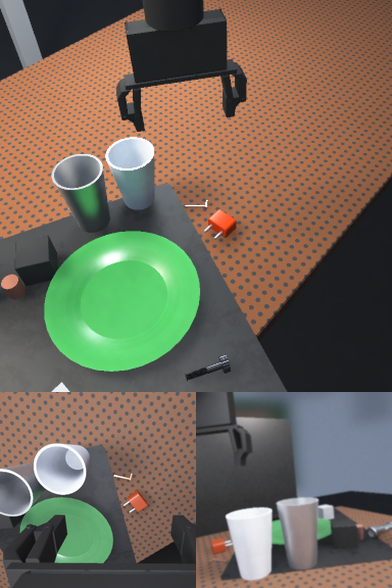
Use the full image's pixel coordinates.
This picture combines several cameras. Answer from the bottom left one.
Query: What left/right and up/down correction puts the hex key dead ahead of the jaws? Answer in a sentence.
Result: The lateral and vertical move bringing the gripper in line with the hex key is 0.9 centimeters to the right and 0.3 centimeters up.
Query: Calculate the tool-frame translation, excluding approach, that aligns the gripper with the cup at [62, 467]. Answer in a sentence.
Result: Lining the jaws up with the cup at [62, 467] requires a translation of 9.8 centimeters to the left and 2.6 centimeters up.
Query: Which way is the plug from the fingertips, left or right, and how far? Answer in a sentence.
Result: The off-center distance of the plug from the gripper centerline is 3.3 centimeters to the right.
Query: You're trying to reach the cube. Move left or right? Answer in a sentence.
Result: To bring the tool in line with the cube, nudge it left.
